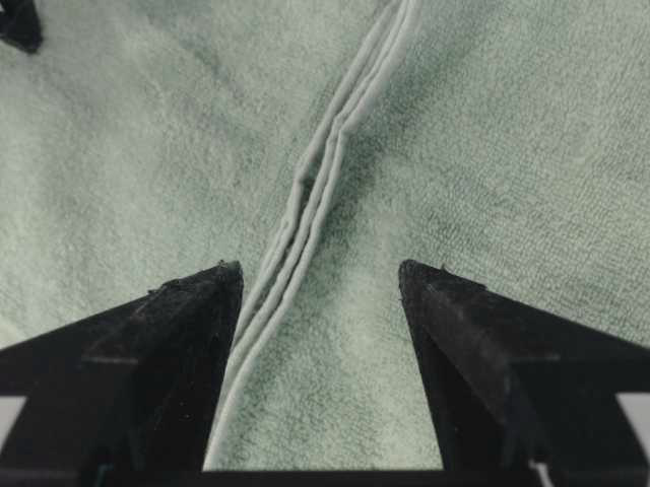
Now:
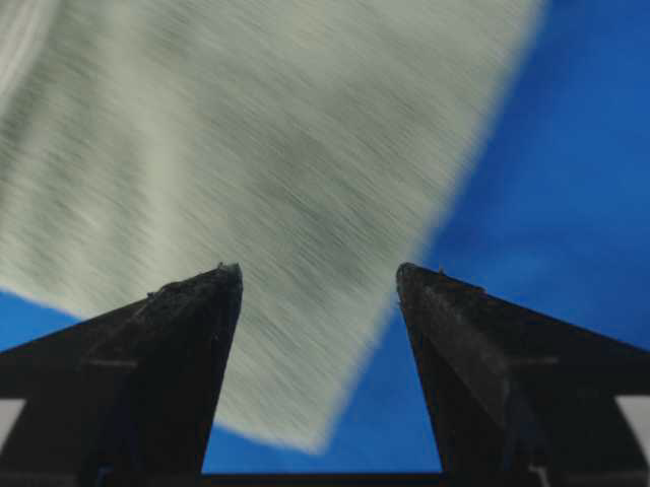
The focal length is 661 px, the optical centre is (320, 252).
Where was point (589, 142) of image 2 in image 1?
out of view
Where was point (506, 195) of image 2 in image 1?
out of view
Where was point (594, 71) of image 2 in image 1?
out of view
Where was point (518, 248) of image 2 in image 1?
out of view
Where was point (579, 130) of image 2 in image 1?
out of view
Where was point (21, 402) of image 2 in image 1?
on the gripper
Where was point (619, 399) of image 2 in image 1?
on the gripper
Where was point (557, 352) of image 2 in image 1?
on the gripper
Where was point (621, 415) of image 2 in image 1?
on the gripper
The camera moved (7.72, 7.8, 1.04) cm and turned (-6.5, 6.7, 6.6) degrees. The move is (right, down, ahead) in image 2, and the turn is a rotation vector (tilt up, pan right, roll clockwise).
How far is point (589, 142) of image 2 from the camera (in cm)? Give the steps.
Match in image 1: out of view, so can't triangulate
Depth by eye: about 26.2 cm
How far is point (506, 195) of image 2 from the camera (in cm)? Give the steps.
Match in image 1: out of view, so can't triangulate
Depth by eye: about 26.4 cm
